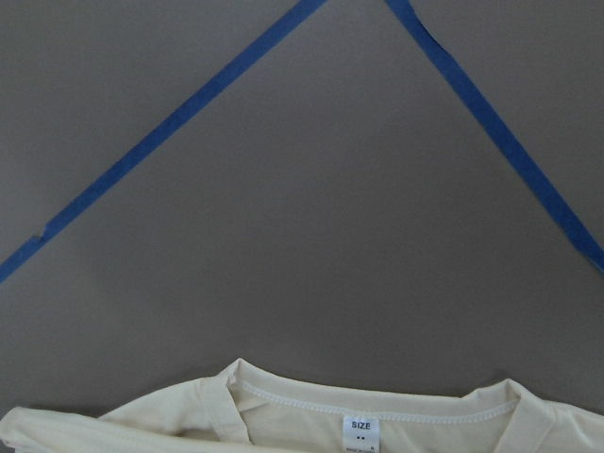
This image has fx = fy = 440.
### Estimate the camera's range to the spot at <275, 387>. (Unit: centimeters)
26.2

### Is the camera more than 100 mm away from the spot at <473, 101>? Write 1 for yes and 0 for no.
1

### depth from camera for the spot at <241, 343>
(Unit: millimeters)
266

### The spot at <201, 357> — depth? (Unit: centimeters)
27.1

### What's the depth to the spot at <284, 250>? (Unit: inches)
10.2

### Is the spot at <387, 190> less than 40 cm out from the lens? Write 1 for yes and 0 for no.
1

